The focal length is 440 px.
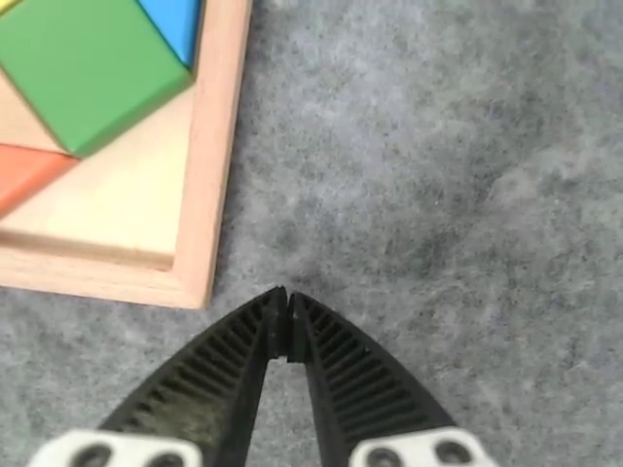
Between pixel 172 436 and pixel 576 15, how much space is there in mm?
148

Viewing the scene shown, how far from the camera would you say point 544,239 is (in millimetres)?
133

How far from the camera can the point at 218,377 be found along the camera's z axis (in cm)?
9.1

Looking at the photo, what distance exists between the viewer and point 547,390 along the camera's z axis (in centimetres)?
13.8

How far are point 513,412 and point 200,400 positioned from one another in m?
0.102

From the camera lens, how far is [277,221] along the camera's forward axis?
0.127 meters

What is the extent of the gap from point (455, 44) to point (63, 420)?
15.7 cm

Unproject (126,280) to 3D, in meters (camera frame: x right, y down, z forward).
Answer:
(-0.051, 0.012, 0.116)

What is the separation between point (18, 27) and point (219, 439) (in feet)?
0.346

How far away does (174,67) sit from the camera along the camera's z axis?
10.9cm

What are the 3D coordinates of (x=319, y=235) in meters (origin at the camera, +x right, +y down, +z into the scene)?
(0.000, 0.001, 0.128)

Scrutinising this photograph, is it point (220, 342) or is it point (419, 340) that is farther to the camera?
point (419, 340)

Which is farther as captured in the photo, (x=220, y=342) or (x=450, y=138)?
(x=450, y=138)

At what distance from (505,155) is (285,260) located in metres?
0.072

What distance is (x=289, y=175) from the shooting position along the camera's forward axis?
12.6 centimetres

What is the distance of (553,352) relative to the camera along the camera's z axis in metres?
0.137

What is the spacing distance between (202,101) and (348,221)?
51 millimetres

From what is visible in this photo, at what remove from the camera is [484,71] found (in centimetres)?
12.7

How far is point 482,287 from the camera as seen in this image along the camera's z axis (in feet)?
0.436

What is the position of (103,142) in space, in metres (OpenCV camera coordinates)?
(-0.056, -0.024, 0.114)

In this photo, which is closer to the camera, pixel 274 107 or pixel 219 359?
pixel 219 359
